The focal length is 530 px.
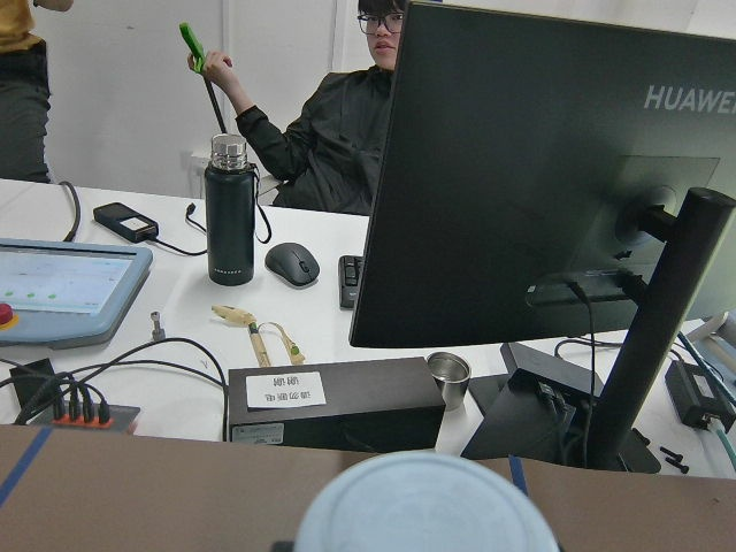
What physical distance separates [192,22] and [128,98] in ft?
1.35

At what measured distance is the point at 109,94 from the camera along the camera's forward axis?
2.13 m

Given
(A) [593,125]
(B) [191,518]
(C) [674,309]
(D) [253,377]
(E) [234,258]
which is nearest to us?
(B) [191,518]

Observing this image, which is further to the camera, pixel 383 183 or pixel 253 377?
pixel 253 377

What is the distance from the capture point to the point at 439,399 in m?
0.58

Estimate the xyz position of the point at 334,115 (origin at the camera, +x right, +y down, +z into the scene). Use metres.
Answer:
(-0.093, -0.416, 1.394)

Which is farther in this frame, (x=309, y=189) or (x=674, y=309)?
(x=309, y=189)

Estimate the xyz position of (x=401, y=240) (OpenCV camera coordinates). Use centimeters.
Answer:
(2.8, -2.9, 46.1)

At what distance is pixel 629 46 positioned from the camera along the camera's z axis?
40.9 cm

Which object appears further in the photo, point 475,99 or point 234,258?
point 234,258

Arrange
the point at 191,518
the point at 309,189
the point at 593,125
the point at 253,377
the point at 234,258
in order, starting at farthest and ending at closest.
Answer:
the point at 309,189, the point at 234,258, the point at 253,377, the point at 593,125, the point at 191,518

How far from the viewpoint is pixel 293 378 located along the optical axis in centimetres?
57.8

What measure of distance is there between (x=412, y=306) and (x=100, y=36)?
2071 millimetres

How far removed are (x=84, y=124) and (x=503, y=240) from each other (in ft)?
7.29

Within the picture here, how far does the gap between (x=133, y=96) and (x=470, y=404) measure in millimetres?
2019

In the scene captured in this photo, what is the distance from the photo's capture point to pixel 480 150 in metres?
0.42

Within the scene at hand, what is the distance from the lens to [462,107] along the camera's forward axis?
400 millimetres

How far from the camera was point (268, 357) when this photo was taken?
70.0cm

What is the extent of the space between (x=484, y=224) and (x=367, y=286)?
0.12m

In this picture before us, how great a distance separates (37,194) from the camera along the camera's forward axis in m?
1.02

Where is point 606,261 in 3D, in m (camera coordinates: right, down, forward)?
(0.239, -0.013, 0.535)

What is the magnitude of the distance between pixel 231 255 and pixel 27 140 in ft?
2.56

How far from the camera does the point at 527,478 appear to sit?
45.0 centimetres
